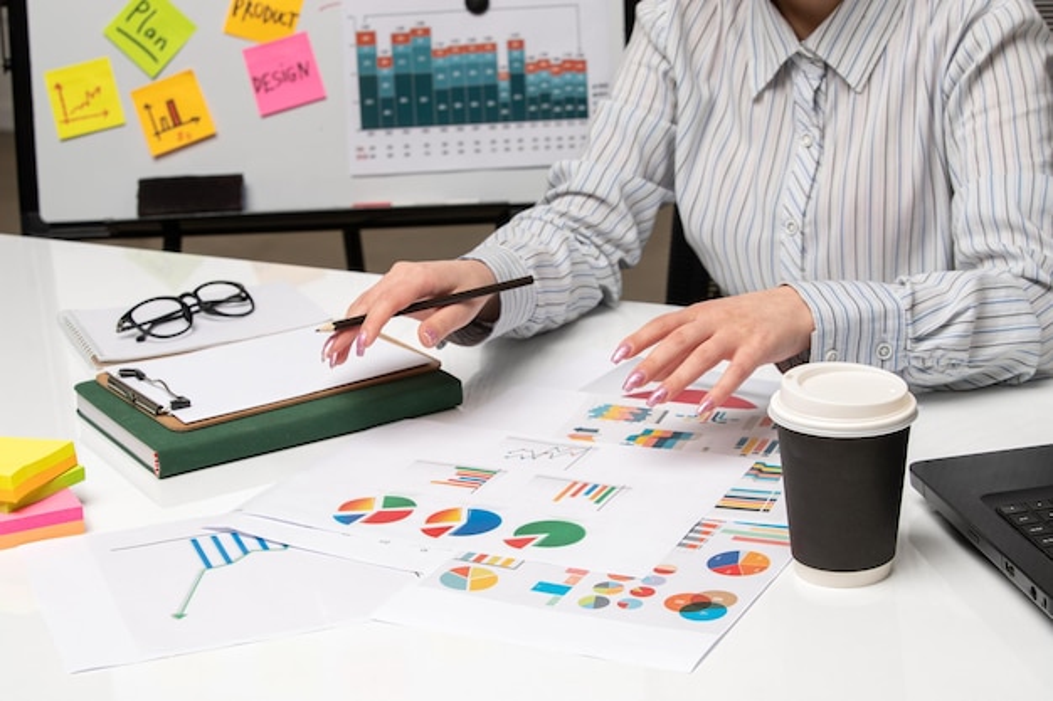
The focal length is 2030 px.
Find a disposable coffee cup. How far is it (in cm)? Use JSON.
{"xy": [843, 468], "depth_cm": 102.0}
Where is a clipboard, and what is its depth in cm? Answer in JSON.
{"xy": [288, 400], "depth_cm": 127.8}
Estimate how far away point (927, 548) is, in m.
1.093
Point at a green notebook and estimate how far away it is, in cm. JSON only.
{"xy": [263, 424], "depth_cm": 124.5}
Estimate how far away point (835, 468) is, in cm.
102.1
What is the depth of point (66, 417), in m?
1.326
